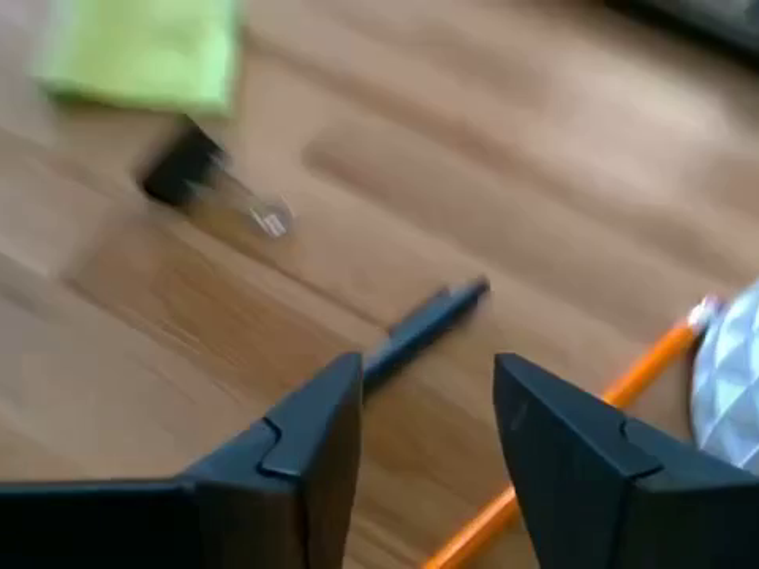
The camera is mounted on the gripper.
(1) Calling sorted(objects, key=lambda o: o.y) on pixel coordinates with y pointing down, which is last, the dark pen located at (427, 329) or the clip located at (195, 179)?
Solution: The dark pen.
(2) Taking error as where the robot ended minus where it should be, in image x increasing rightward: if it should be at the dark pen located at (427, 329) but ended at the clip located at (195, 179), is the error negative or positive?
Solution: Negative.
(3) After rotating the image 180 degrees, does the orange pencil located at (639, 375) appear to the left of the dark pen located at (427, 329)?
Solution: Yes.
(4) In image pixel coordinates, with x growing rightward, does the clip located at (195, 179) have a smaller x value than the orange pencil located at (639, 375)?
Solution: Yes.
